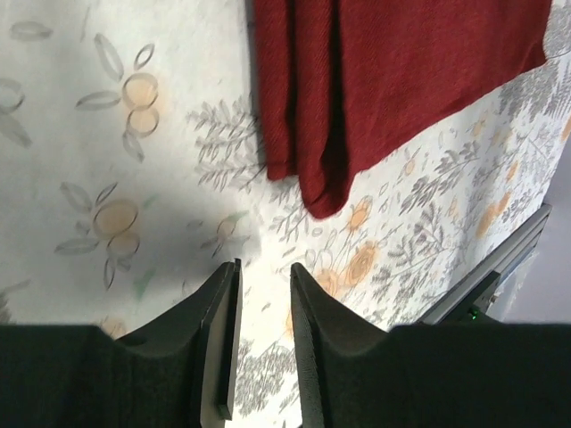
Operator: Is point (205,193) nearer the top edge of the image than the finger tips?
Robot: yes
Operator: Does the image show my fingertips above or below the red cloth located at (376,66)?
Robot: below
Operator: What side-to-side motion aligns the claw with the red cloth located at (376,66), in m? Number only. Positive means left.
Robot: -0.046
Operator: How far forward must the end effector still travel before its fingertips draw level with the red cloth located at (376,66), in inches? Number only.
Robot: 2.6
